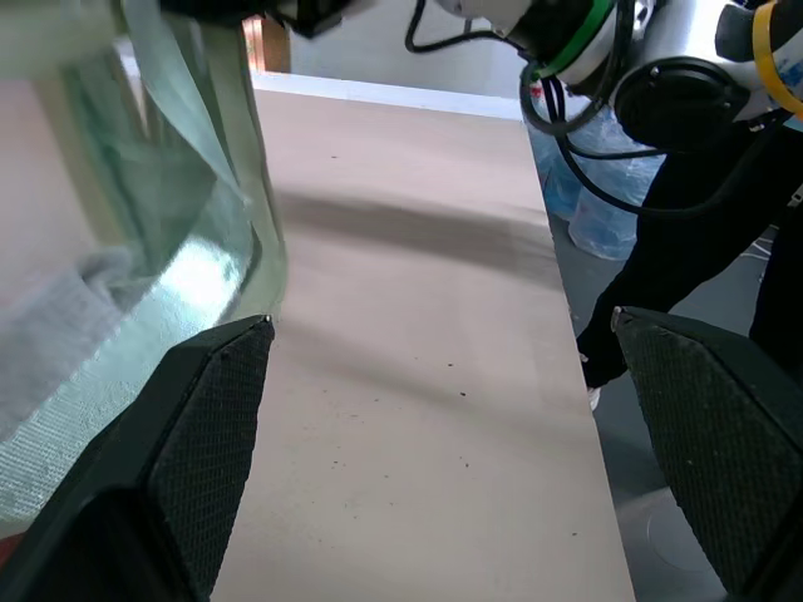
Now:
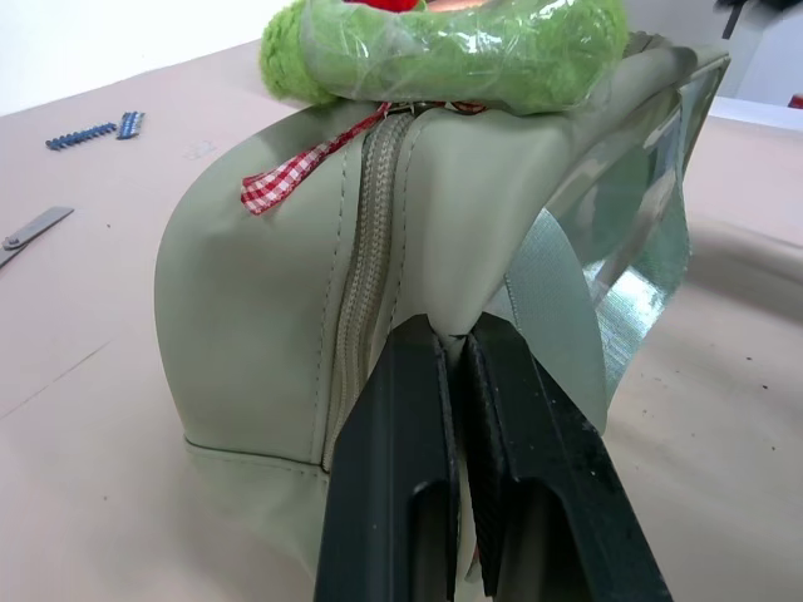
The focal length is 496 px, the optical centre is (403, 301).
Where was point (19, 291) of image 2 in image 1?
out of view
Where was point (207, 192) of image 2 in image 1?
out of view
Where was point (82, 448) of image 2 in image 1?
out of view
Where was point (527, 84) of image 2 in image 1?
out of view
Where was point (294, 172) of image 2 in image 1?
out of view
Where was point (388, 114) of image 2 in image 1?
out of view
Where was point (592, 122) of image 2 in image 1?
out of view
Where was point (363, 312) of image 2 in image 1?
out of view
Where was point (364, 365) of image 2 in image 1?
out of view
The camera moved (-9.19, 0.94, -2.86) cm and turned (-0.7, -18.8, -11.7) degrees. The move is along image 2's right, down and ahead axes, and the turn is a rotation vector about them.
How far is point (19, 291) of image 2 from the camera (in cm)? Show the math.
Match in image 1: out of view, so can't triangulate
Estimated depth ≈ 29.4 cm
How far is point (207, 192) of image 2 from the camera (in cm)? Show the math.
Match in image 1: out of view, so can't triangulate
Estimated depth ≈ 12.2 cm
